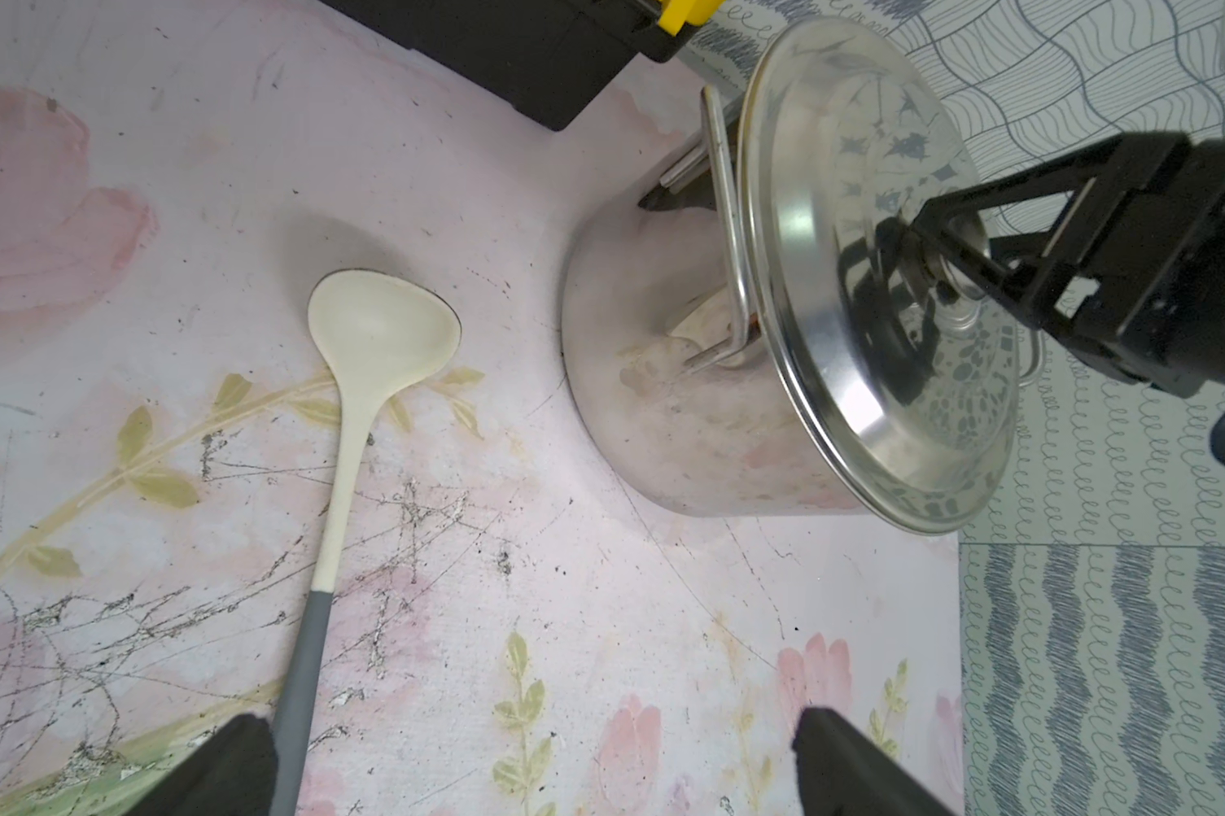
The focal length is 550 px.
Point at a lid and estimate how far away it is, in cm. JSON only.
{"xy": [894, 348], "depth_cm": 26.1}
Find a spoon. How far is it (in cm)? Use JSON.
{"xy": [383, 328], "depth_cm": 30.2}
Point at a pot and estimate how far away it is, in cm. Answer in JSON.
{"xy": [839, 406], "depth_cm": 24.3}
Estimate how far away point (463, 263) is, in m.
0.357
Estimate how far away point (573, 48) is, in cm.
32.7
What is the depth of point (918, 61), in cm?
50.0
